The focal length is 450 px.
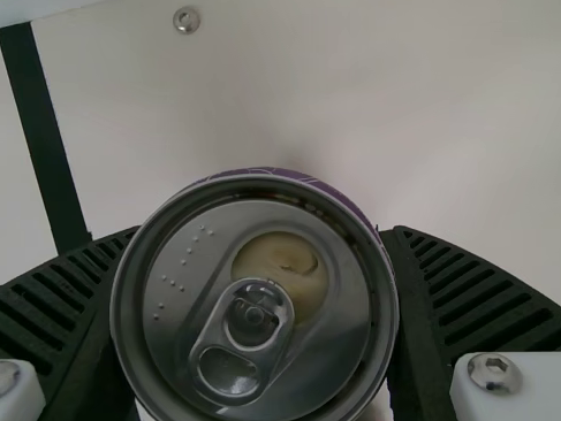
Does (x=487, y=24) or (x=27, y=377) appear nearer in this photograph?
(x=27, y=377)

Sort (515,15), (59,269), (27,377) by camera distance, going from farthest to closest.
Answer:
(515,15) → (59,269) → (27,377)

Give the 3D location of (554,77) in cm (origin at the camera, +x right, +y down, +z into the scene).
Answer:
(14.3, -6.9, 22.6)

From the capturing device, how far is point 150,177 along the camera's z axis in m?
0.24

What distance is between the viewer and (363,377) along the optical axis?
3.28 inches

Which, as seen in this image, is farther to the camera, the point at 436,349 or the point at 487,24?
the point at 487,24

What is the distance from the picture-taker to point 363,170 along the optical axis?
0.767 feet

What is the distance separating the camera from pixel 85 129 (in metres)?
0.24

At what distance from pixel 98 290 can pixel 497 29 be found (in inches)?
8.99

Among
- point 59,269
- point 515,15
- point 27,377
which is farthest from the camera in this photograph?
point 515,15

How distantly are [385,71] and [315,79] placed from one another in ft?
0.12

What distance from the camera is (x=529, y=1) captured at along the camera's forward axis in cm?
22.6

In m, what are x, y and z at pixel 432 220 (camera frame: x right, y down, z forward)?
(0.080, 0.005, 0.233)

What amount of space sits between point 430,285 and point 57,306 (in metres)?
0.07

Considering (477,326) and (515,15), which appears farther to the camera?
(515,15)

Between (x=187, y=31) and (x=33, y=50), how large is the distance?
8.1 cm

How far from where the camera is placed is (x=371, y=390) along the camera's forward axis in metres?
0.08

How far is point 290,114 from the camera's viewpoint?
235 millimetres

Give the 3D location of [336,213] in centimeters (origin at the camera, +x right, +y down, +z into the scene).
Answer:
(1.0, 0.1, 8.3)

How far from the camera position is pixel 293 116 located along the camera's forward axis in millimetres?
235

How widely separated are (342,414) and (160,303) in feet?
0.13

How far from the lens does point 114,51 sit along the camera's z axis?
23.8cm

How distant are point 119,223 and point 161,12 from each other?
0.11 meters
